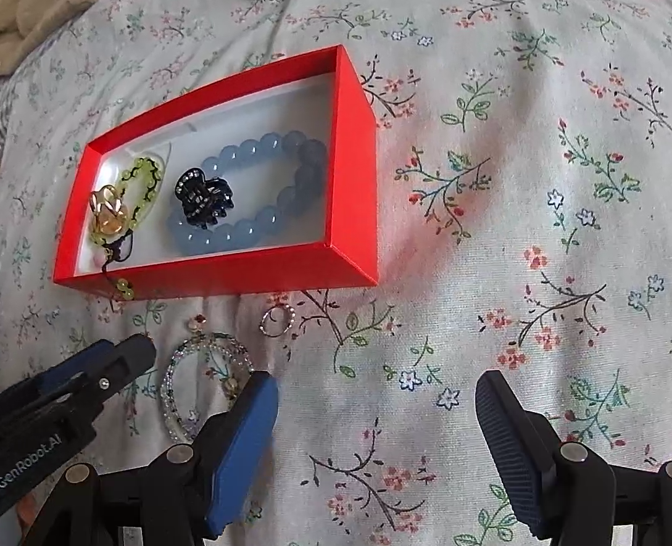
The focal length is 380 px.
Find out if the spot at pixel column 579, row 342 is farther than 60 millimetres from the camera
yes
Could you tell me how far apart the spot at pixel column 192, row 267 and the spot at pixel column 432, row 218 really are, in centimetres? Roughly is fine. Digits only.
11
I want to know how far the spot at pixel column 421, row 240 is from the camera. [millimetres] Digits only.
166
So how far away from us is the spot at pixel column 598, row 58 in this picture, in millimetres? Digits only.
159
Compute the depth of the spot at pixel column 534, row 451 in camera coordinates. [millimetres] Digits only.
69
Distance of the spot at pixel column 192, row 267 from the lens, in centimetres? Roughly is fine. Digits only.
14
